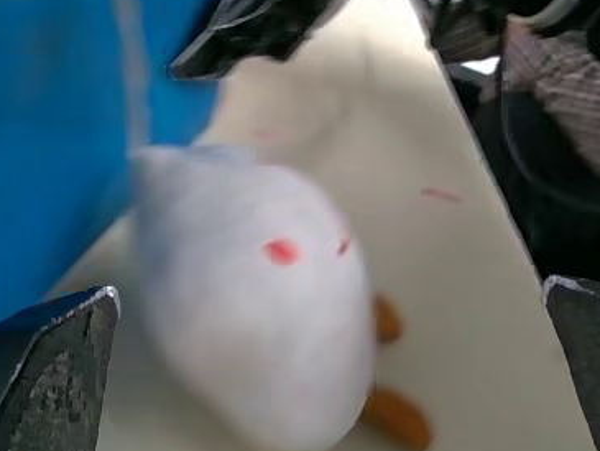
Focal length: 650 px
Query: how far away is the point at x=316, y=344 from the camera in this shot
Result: 14.7 cm
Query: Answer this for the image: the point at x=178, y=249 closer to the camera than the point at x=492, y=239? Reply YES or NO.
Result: YES
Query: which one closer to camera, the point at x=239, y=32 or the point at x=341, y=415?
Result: the point at x=341, y=415
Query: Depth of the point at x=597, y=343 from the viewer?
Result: 8.9 cm
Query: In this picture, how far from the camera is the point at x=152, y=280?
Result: 15.6 cm
